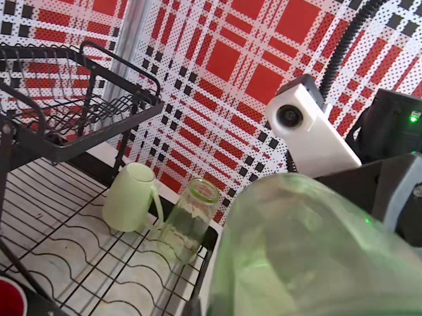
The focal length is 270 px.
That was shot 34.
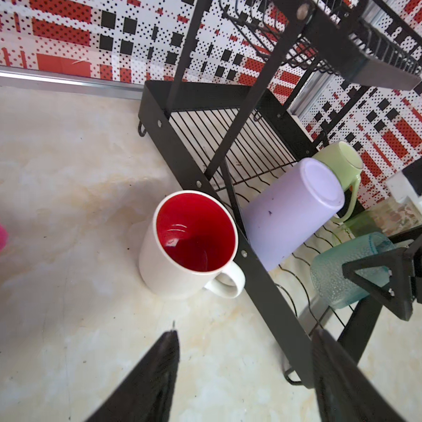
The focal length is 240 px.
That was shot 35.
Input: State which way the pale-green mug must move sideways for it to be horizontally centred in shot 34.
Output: right
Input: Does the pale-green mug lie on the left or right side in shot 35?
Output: right
